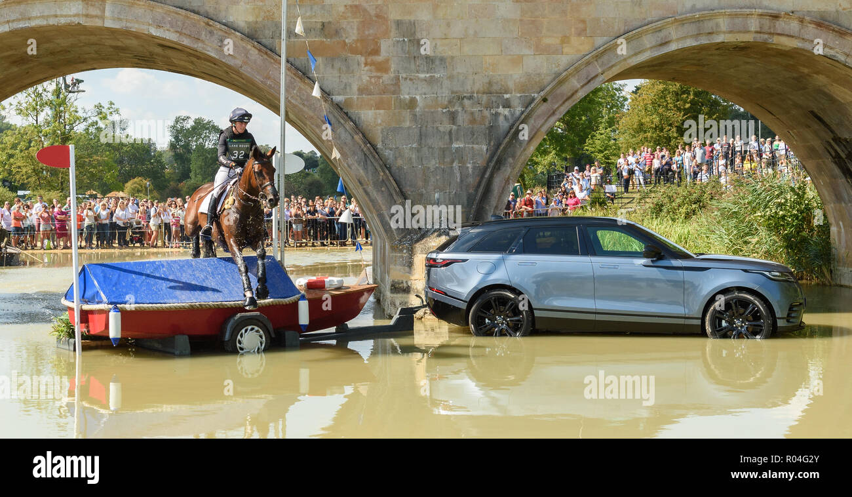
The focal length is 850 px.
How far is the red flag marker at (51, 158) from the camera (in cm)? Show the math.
Edge pixels: (35, 156), (70, 156)
Real size parallel to the image plane ≈ 35.5 cm
Apparent size = 70 − 35 = 35 px
Distance from the camera = focal length × real size ÷ apparent size = 850 × 35.5 ÷ 35 = 862.1 cm
